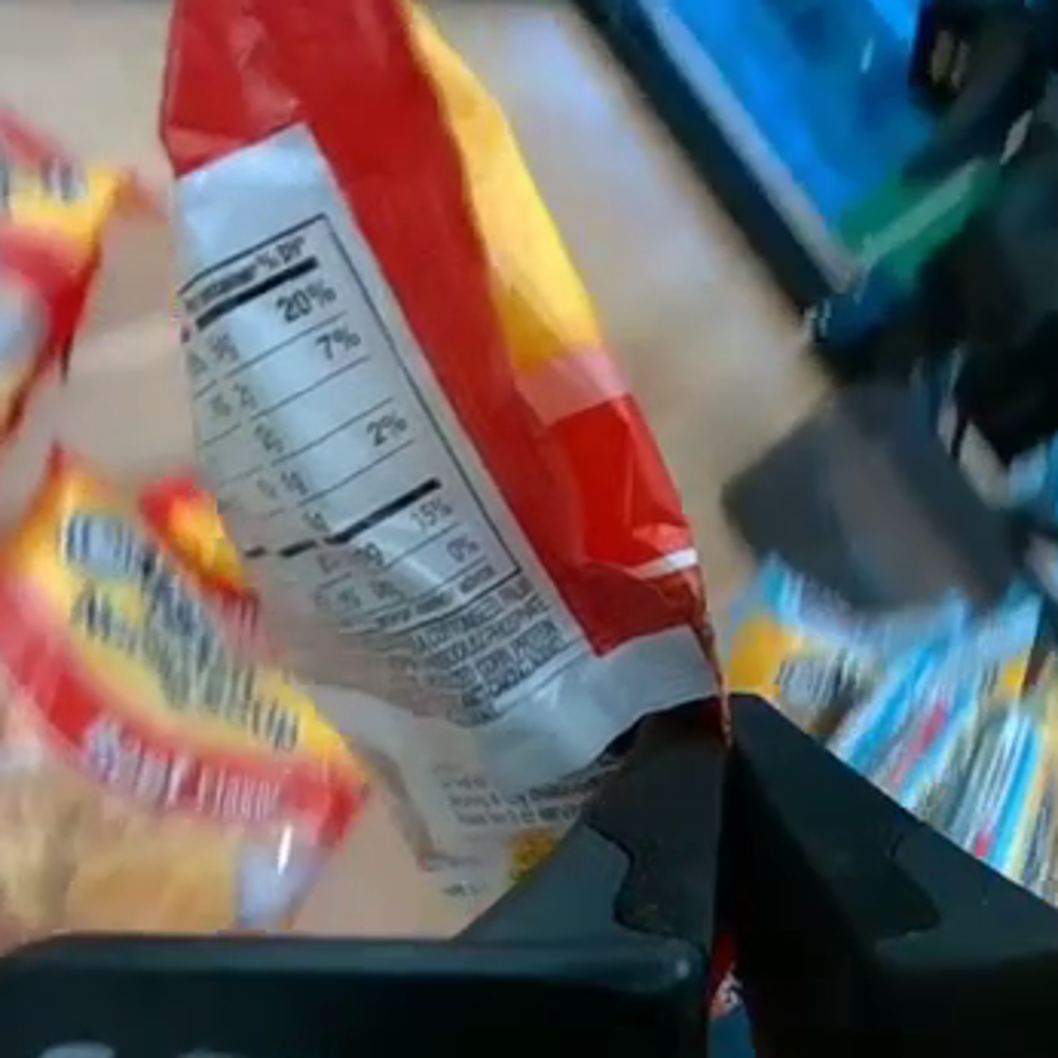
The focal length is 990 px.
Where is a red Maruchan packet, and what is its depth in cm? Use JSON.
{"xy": [435, 475], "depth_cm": 9.7}
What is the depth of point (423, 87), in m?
0.09
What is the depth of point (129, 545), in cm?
26.8
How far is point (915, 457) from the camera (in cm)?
62.1
